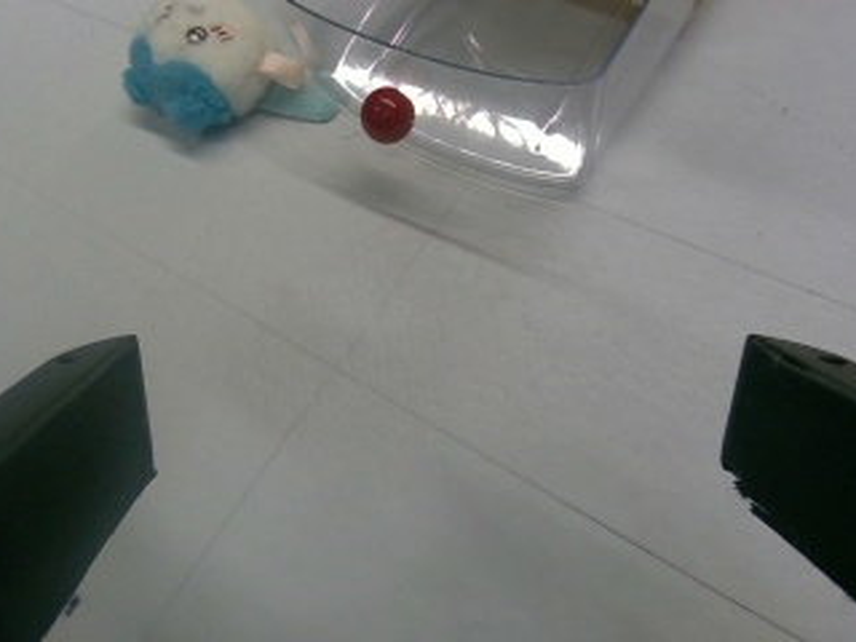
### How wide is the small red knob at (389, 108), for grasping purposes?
1.6 centimetres

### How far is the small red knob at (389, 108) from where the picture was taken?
18.1 centimetres

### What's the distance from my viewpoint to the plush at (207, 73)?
21.4 centimetres

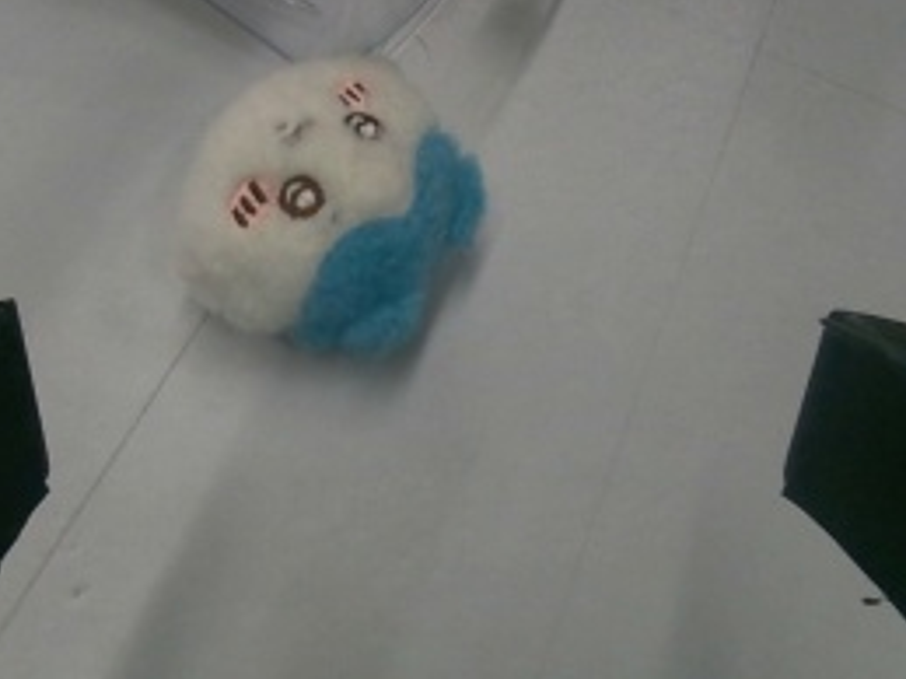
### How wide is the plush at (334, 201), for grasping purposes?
5.1 centimetres

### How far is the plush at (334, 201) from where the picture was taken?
13.8 centimetres

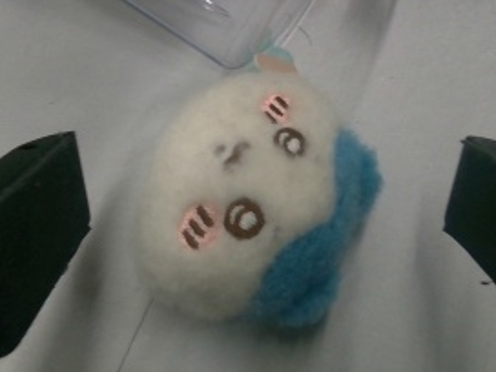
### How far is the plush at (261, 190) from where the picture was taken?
8.2 centimetres

